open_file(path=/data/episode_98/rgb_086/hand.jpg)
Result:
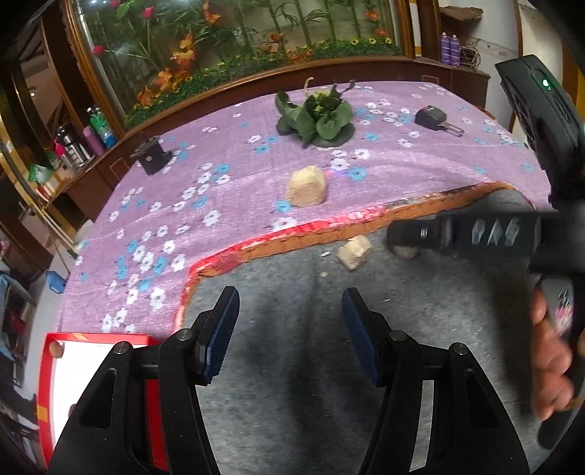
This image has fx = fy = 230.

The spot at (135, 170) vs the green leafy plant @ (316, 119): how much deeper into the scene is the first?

13.6 centimetres

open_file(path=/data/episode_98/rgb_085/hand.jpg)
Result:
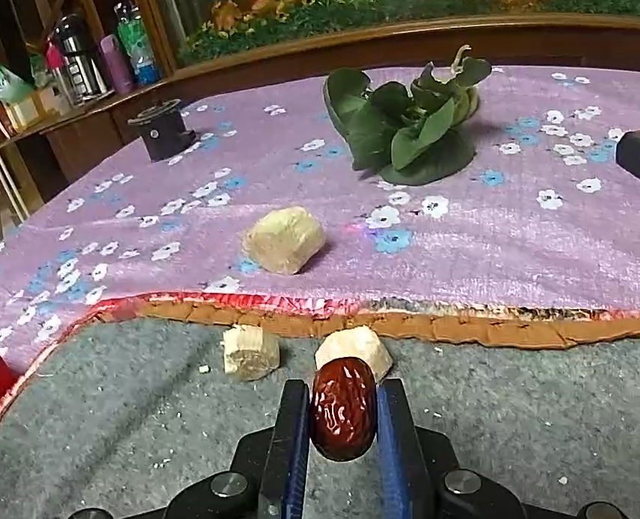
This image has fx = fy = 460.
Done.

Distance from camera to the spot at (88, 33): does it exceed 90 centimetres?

Yes

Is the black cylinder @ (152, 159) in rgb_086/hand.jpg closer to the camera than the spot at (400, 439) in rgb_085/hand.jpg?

No

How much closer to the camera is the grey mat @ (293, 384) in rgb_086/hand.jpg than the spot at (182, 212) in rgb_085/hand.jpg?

26.7 centimetres

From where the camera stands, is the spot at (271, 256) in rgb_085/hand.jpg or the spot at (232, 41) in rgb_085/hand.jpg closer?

The spot at (271, 256) in rgb_085/hand.jpg

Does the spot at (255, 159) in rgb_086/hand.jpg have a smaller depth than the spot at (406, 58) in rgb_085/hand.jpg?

Yes

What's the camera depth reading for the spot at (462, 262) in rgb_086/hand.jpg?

14.6 centimetres

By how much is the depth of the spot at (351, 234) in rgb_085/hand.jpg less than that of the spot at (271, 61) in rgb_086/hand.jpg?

63.8 centimetres

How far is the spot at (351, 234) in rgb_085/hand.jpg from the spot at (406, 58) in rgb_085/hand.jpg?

105.4 centimetres

